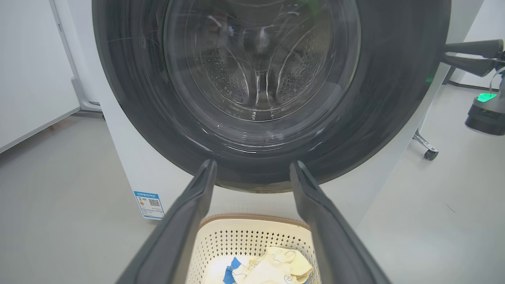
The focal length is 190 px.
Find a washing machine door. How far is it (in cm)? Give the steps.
Pixel: (129, 98)
Edge pixels: (115, 96), (424, 96)
Apparent span = 424 - 115 = 309 px
True span: about 45.9 cm
Depth = focal length * true span / apparent span = 190 * 45.9 / 309 = 28.2 cm
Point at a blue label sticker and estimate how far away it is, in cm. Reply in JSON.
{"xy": [149, 204], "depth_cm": 50.1}
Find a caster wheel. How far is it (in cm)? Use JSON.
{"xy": [431, 153], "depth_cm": 91.7}
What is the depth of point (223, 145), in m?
0.365
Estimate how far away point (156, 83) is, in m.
0.321
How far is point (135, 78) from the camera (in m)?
0.306
